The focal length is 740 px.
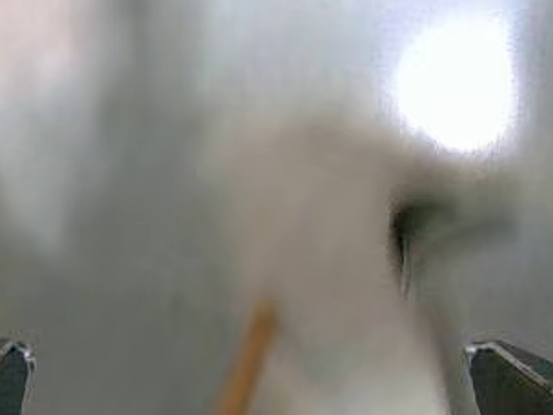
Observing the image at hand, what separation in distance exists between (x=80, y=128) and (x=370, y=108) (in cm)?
24.2

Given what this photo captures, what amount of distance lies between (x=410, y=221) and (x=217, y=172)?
16.4cm

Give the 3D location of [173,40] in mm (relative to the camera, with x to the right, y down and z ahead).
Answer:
(-84, -134, 609)

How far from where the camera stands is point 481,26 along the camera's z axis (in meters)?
0.599

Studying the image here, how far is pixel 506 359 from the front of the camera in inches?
4.13

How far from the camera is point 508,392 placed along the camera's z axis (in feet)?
0.337

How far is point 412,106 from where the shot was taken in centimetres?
60.7

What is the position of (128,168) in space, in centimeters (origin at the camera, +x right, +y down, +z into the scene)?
(-12.7, -3.3, 63.5)

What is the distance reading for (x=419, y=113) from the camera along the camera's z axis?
23.88 inches

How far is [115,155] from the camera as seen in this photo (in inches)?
24.93

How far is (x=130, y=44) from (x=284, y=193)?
0.580 ft

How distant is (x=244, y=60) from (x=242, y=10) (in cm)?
3.9

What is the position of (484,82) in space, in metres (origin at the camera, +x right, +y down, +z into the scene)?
(0.161, -0.096, 0.606)

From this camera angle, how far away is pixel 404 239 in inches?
24.13

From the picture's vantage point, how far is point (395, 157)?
2.042 ft

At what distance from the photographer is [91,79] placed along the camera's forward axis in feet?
2.032

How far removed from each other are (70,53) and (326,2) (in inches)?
8.37
